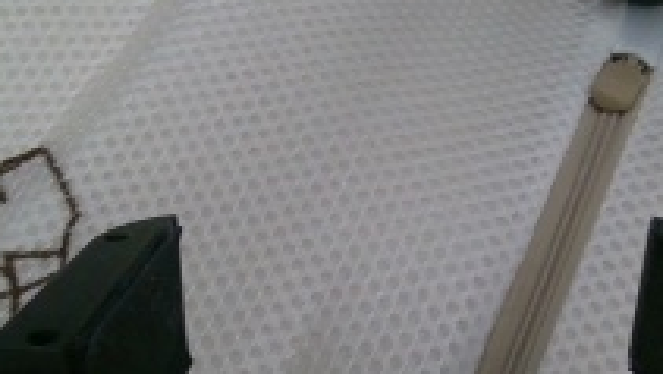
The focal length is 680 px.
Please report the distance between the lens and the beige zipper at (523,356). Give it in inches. 5.7 inches.
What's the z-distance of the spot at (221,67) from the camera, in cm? 17.9 centimetres.
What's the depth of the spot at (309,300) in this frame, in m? 0.149 metres.
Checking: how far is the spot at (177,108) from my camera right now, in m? 0.173 metres.
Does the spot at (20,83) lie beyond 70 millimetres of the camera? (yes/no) Yes.
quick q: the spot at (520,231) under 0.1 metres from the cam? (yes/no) No.
